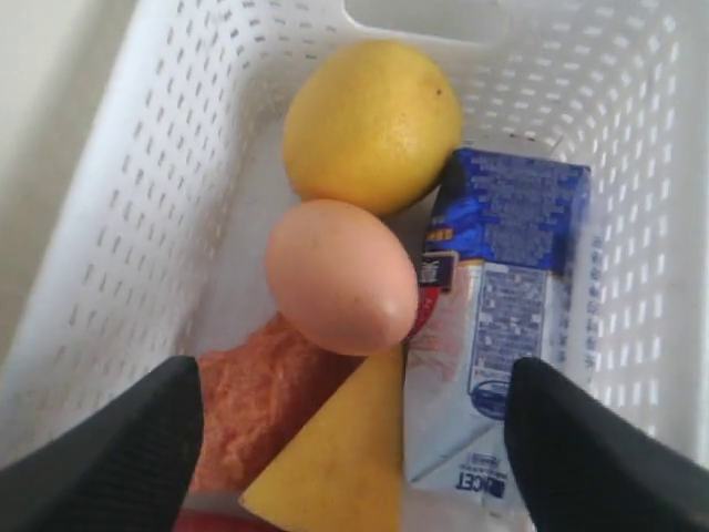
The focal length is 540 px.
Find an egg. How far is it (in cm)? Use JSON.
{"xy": [341, 276], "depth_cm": 16.0}
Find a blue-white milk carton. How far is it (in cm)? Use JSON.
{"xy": [499, 320], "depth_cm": 15.7}
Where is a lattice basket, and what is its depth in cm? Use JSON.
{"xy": [100, 198], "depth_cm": 13.7}
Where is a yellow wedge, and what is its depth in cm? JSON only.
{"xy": [337, 454], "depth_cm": 16.2}
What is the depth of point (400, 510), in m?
0.157
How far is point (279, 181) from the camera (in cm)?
22.0
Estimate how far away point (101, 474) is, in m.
0.075
